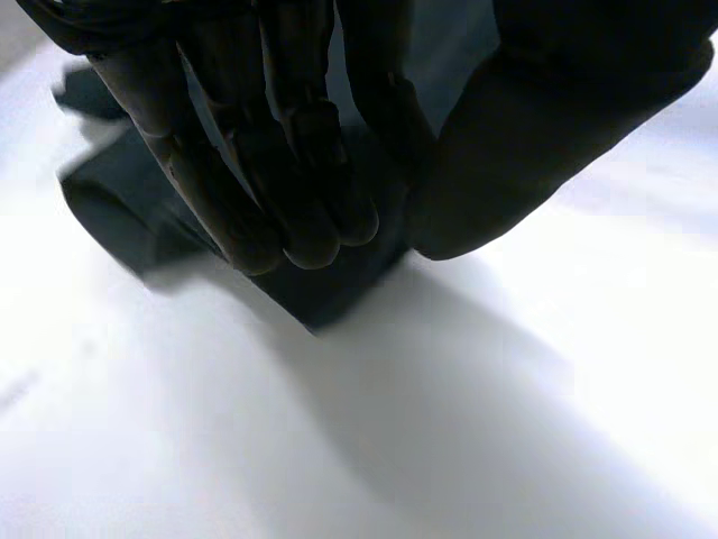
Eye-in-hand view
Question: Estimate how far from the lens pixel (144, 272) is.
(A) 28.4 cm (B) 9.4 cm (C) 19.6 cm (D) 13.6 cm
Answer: A

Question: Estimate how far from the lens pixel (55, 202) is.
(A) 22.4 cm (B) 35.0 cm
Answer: B

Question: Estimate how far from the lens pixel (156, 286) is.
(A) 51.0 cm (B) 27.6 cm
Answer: B

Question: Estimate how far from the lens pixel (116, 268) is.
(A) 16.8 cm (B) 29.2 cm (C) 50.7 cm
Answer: B

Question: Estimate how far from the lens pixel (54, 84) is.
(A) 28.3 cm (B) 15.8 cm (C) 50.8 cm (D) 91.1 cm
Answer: C

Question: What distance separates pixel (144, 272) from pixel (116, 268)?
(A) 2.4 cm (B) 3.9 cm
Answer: A

